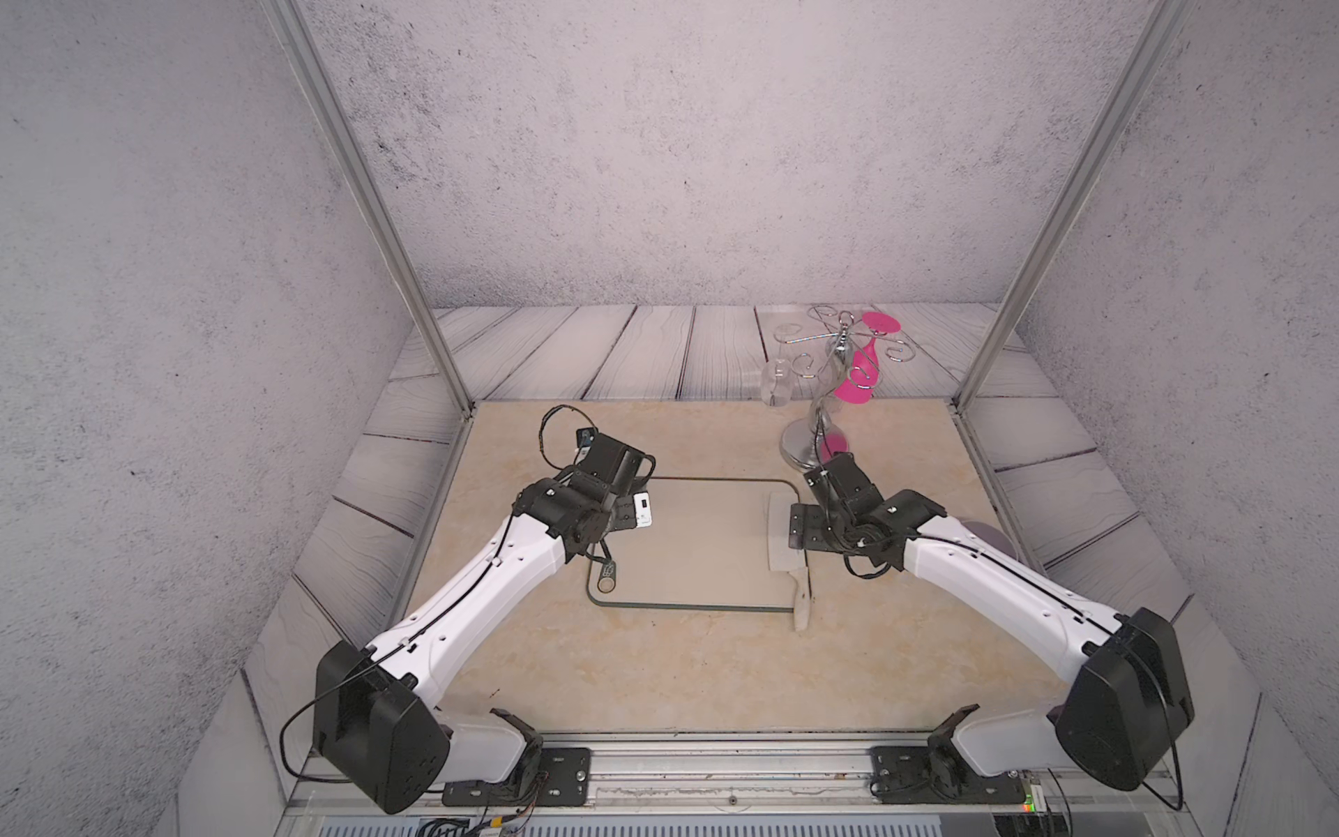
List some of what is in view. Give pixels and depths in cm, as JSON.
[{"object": "clear plastic cup", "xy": [775, 381], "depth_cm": 108.7}, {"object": "pink plastic cup", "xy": [865, 367], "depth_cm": 102.6}]
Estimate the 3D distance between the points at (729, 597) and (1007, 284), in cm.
81.9
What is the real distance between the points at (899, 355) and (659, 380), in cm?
53.4
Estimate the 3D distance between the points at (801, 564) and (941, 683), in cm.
28.0
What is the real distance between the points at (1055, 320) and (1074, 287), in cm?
6.8
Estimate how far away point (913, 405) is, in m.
1.246
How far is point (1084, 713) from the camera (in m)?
0.427
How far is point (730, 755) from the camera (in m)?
0.777
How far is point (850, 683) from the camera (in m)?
0.833
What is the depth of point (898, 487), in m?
1.084
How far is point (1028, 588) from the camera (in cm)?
48.1
